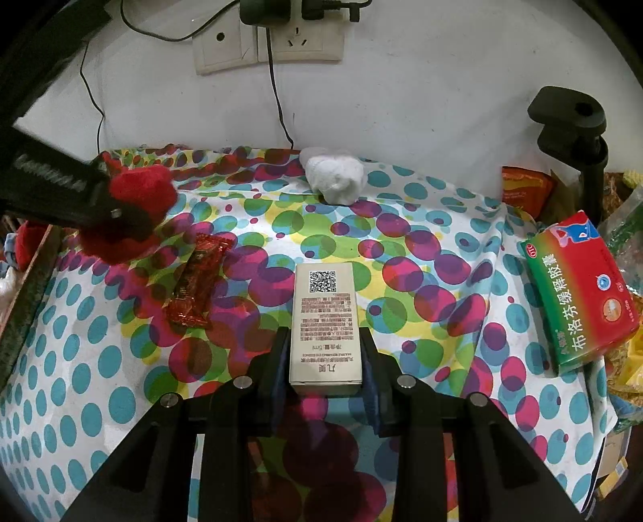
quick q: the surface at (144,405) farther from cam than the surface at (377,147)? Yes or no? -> No
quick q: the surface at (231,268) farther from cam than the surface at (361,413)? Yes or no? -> Yes
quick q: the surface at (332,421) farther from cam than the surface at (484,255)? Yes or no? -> No
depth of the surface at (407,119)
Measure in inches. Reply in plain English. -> The surface at (407,119) lies at roughly 8.0 in from the camera.
